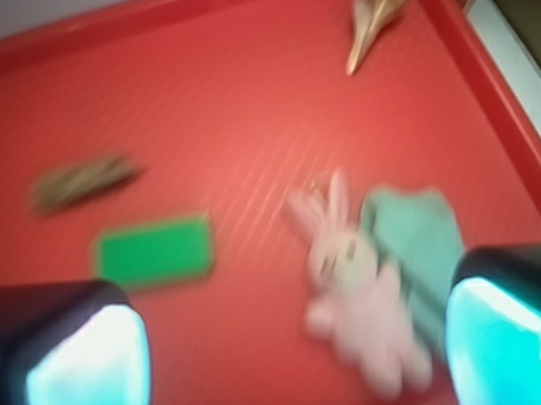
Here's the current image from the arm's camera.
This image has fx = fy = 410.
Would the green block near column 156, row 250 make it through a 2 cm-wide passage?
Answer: No.
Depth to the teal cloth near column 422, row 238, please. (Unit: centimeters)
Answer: I'd estimate 22.5 cm.
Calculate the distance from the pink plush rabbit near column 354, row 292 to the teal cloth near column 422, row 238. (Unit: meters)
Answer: Best guess: 0.049 m.
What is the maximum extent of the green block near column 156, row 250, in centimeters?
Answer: I'd put the green block near column 156, row 250 at 6.9 cm.
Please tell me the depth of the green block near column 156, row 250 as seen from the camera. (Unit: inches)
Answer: Somewhere near 9.0 in.
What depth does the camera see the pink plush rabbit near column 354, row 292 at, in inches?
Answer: Its depth is about 8.3 in.
